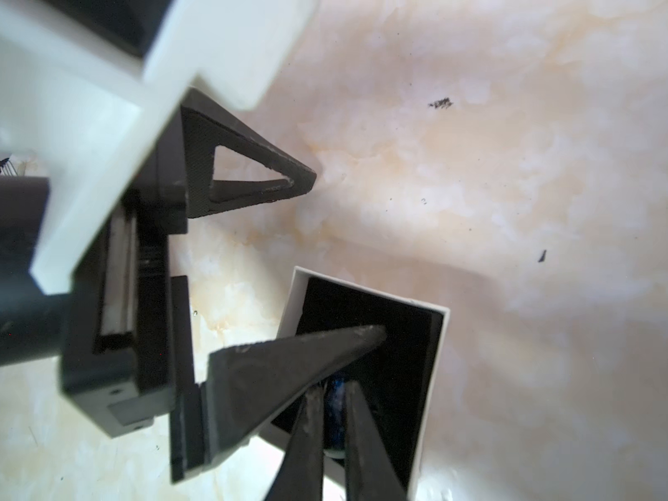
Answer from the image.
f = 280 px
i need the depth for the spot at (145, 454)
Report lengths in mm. The depth of the spot at (145, 454) is 186 mm.
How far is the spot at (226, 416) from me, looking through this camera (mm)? From the viewpoint of this photo, the spot at (226, 416) is 64 mm away.
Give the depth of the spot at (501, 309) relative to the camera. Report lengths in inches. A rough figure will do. The spot at (501, 309) sits 5 in from the camera.
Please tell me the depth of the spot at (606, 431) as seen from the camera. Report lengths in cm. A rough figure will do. The distance between the lens and the spot at (606, 431) is 11 cm.
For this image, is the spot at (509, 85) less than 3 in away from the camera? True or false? False.
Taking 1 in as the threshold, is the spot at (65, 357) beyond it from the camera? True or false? True.
